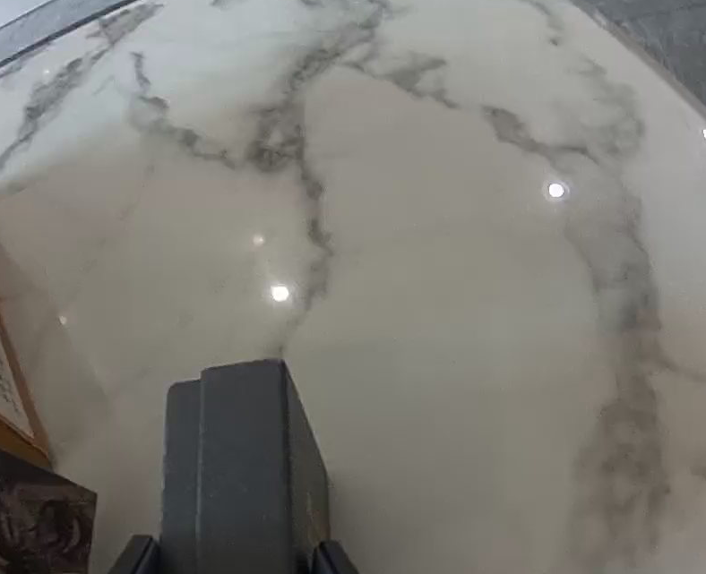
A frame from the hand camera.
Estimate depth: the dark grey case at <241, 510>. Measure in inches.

5.1 inches.

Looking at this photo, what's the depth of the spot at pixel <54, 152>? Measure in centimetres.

Estimated at 37.5 centimetres.

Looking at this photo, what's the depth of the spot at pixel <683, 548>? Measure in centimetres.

The camera is 19.7 centimetres from the spot at pixel <683, 548>.

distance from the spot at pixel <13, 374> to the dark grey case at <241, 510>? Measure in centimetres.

Roughly 18.7 centimetres in a straight line.

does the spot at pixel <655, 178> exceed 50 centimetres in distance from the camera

no

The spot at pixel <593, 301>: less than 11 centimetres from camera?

no

